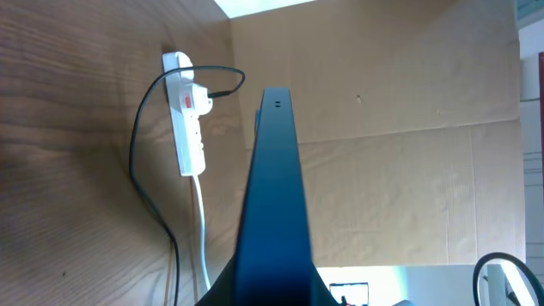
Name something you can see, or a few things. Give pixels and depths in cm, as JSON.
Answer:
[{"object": "cardboard wall", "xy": [400, 100], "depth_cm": 78.8}, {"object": "phone", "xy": [349, 294], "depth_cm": 263.8}]

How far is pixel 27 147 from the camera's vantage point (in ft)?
0.752

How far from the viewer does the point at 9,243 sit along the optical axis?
0.211 meters

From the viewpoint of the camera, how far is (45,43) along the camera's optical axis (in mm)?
254

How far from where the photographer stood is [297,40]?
2.699ft

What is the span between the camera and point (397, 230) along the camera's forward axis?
0.838 metres

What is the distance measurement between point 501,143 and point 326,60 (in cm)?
53.5

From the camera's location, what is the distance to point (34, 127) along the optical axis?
23.6 cm

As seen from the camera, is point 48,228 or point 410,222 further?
point 410,222

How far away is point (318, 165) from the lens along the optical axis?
863 mm

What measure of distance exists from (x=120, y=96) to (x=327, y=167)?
0.635 metres

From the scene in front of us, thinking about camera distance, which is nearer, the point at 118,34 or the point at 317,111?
the point at 118,34

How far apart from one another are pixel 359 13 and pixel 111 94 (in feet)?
2.305

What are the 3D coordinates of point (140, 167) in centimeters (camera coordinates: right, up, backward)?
(-17.6, -1.9, -37.4)

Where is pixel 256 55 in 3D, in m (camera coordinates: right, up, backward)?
(-0.047, 0.298, -0.853)

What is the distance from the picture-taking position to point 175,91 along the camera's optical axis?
1.475 ft

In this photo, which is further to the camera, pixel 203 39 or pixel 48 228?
pixel 203 39
